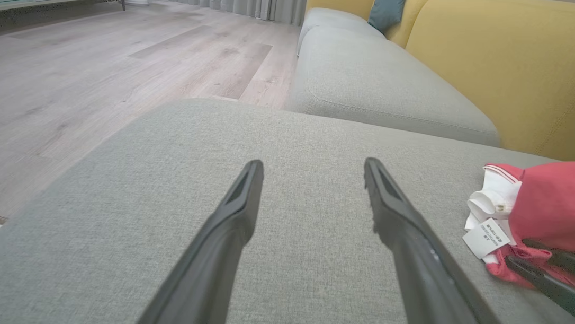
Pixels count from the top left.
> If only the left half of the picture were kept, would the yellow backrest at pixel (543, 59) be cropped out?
Yes
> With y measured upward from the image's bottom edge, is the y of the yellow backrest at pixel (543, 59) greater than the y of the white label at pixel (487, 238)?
Yes
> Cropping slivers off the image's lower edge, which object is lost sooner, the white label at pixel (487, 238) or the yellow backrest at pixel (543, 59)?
The white label
